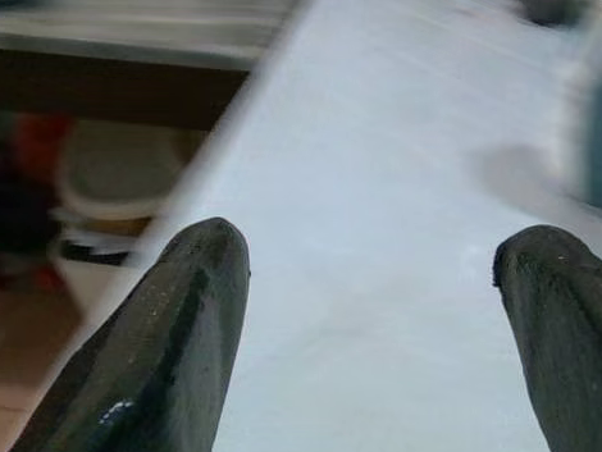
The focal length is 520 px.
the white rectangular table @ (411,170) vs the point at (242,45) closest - The white rectangular table @ (411,170)
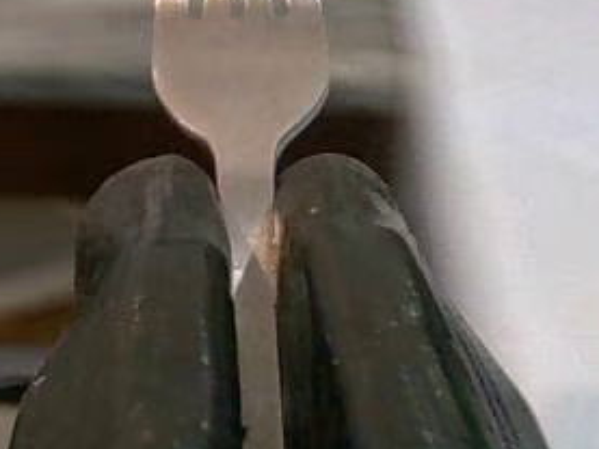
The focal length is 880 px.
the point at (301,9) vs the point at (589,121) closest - The point at (301,9)
